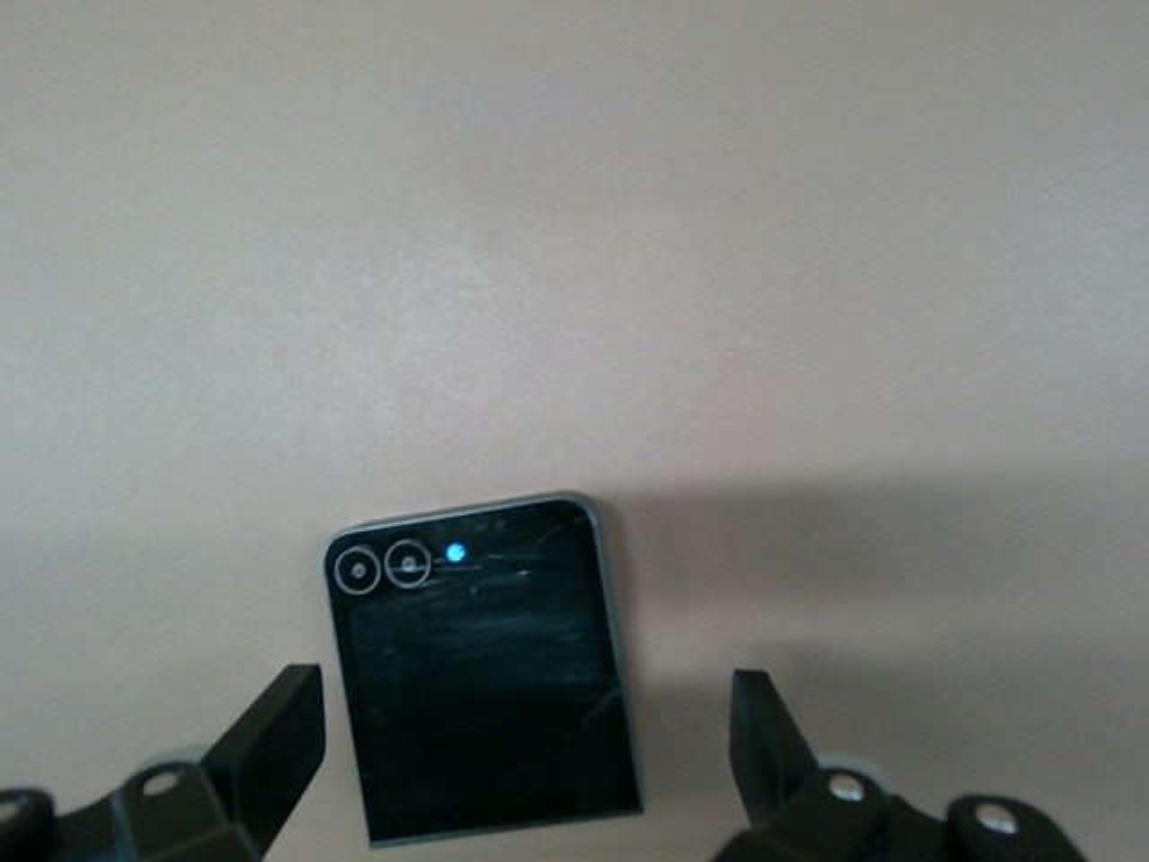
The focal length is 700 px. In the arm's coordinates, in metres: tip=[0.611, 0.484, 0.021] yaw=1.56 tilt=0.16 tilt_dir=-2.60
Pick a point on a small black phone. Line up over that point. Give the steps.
Small black phone: at (483, 668)
Going straight down, the gripper lands at: (541, 668)
Offset right in the image ≈ -0.014 m
Offset up in the image ≈ 0.000 m
Image right, in the arm's axes = (cos(yaw), sin(yaw)) = (cos(1.56), sin(1.56)) = (0.011, 1.000)
Image up, in the arm's axes = (-sin(yaw), cos(yaw)) = (-1.000, 0.011)
Move = offset right × image right + offset up × image up = -0.014 × (0.011, 1.000) + 0.000 × (-1.000, 0.011) = (0.000, -0.014) m
New position = tip + move = (0.611, 0.484) + (0.000, -0.014) = (0.611, 0.470) m
Distance to move = √(0.000² + (-0.014)²) = 0.014 m
Lined up before the move (within 0.02 m)? 0.014 < 0.02, so yes
